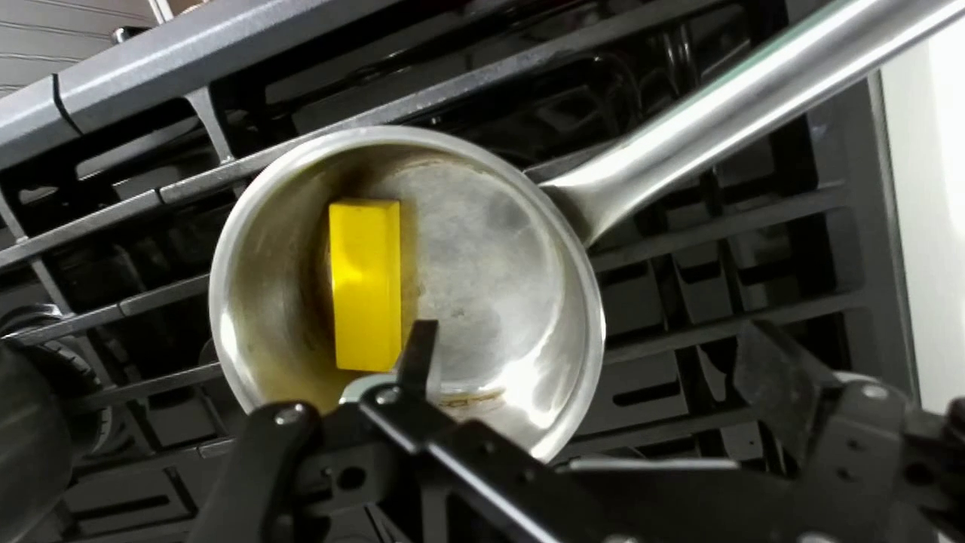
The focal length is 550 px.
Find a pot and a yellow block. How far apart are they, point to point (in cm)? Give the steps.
Pot: pixel (483, 264), depth: about 28.2 cm
Yellow block: pixel (366, 287), depth: about 26.2 cm
Gap across the image: about 5.6 cm
Depth gap = 28.2 - 26.2 = 2.0 cm
Total distance = sqrt(gap across the image^2 + depth gap^2) = sqrt(5.6^2 + 2.0^2) = 5.9 cm
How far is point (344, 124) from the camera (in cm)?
27.4
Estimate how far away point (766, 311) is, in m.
0.27
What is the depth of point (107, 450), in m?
0.41
